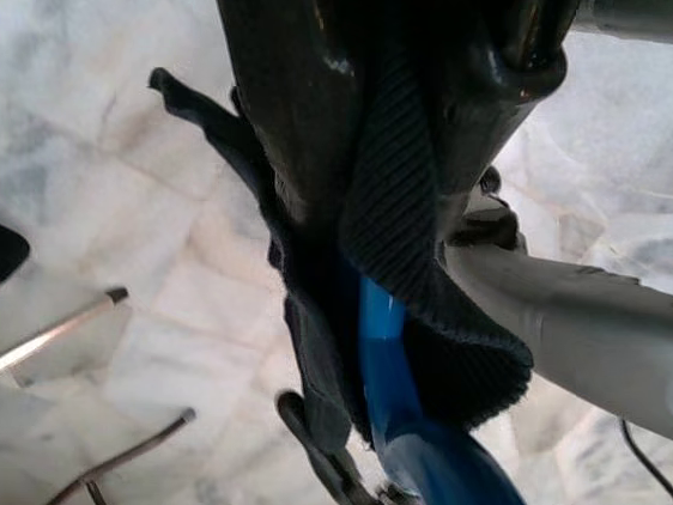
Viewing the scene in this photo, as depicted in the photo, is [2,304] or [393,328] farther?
[2,304]

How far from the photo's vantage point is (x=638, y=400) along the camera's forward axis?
0.877 feet

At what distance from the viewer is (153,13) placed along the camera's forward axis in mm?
774

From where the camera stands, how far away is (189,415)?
1.106 m

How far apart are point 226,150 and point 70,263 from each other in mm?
967

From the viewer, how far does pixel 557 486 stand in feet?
3.937

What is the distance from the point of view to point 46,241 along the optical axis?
3.028 ft

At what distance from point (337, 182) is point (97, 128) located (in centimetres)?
90.3

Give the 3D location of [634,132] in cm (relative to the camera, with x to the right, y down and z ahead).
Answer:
(54.1, -21.9, 85.1)

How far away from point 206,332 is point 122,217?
0.286 m

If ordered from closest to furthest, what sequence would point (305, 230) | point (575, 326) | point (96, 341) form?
point (305, 230), point (575, 326), point (96, 341)

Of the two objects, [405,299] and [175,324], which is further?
[175,324]

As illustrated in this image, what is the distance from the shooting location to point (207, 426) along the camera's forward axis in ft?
3.660

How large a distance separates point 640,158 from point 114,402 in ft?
3.967

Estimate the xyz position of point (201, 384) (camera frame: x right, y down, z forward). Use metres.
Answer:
(-0.300, 0.295, 1.057)

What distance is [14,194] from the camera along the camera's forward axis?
890 mm

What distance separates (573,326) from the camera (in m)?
0.292

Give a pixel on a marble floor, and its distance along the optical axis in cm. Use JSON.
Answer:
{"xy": [82, 151], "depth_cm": 85.8}
